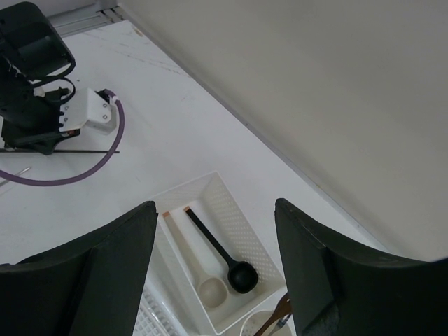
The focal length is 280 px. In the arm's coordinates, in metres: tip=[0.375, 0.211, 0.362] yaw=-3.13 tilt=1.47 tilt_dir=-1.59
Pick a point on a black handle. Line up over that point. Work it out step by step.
Black handle: at (192, 215)
Spot straight below the gripper: (160, 302)
Error right in the picture ≈ 0.037 m
Error up in the picture ≈ 0.140 m
Picture right, in the arm's axes = (cos(yaw), sin(yaw)) = (cos(-3.13), sin(-3.13)) = (-1.000, -0.012)
Picture up, in the arm's axes = (-sin(yaw), cos(yaw)) = (0.012, -1.000)
Move = error right × picture right + error up × picture up = 0.037 × (-1.000, -0.012) + 0.140 × (0.012, -1.000) = (-0.035, -0.140) m
Goal = tip + move = (0.375, 0.211) + (-0.035, -0.140) = (0.340, 0.071) m
Distance to move = √((-0.035)² + (-0.140)²) = 0.144 m
Lined up before moving (within 0.02 m)? 0.144 ≥ 0.02, so no
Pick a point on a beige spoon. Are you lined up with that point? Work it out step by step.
Beige spoon: at (212, 290)
Spot straight below the gripper: (160, 302)
Error right in the picture ≈ 0.078 m
Error up in the picture ≈ 0.019 m
Picture right, in the arm's axes = (cos(yaw), sin(yaw)) = (cos(-3.13), sin(-3.13)) = (-1.000, -0.012)
Picture up, in the arm's axes = (-sin(yaw), cos(yaw)) = (0.012, -1.000)
Move = error right × picture right + error up × picture up = 0.078 × (-1.000, -0.012) + 0.019 × (0.012, -1.000) = (-0.078, -0.020) m
Goal = tip + move = (0.375, 0.211) + (-0.078, -0.020) = (0.297, 0.191) m
Distance to move = √((-0.078)² + (-0.020)²) = 0.081 m
Lined up (within 0.02 m)? 0.081 ≥ 0.02, so no
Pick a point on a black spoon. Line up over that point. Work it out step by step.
Black spoon: at (241, 276)
Spot straight below the gripper: (160, 302)
Error right in the picture ≈ 0.120 m
Error up in the picture ≈ 0.039 m
Picture right, in the arm's axes = (cos(yaw), sin(yaw)) = (cos(-3.13), sin(-3.13)) = (-1.000, -0.012)
Picture up, in the arm's axes = (-sin(yaw), cos(yaw)) = (0.012, -1.000)
Move = error right × picture right + error up × picture up = 0.120 × (-1.000, -0.012) + 0.039 × (0.012, -1.000) = (-0.120, -0.040) m
Goal = tip + move = (0.375, 0.211) + (-0.120, -0.040) = (0.255, 0.171) m
Distance to move = √((-0.120)² + (-0.040)²) = 0.126 m
Lined up before moving (within 0.02 m)? 0.126 ≥ 0.02, so no
